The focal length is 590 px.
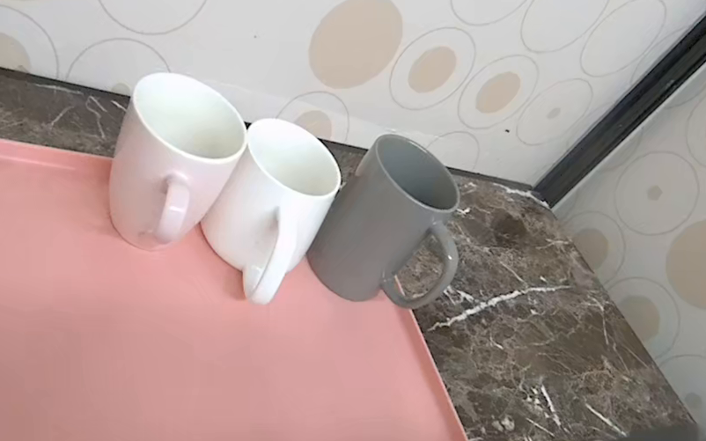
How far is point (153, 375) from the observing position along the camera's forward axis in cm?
36.3

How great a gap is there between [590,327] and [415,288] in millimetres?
251

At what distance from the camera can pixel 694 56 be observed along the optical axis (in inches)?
31.74

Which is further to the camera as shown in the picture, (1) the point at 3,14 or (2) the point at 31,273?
(1) the point at 3,14

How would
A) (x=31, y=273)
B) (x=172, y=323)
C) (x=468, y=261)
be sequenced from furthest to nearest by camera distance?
(x=468, y=261), (x=172, y=323), (x=31, y=273)

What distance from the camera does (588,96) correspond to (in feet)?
2.753

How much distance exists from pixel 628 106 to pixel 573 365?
1.253ft

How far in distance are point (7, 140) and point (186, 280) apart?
0.527 feet

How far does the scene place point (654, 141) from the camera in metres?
0.855

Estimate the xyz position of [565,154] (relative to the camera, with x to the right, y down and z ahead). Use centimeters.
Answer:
(30.2, -8.8, 91.9)

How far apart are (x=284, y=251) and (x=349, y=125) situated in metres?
0.337

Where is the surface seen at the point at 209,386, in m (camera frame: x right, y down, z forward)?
(-0.097, 0.104, 0.381)

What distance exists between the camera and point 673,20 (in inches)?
31.00

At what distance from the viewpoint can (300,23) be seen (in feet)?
1.944

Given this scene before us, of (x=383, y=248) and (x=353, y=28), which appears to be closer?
(x=383, y=248)

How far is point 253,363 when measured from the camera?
1.356 feet

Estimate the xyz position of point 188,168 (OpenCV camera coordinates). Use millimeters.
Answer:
(-105, -30, 361)

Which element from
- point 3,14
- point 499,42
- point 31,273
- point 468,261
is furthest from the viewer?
point 499,42

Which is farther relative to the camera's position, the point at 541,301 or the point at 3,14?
the point at 541,301

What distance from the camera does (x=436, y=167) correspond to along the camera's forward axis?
50.5 centimetres

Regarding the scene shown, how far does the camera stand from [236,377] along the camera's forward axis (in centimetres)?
39.8

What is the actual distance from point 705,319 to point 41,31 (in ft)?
2.629

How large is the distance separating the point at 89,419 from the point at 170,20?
0.353m
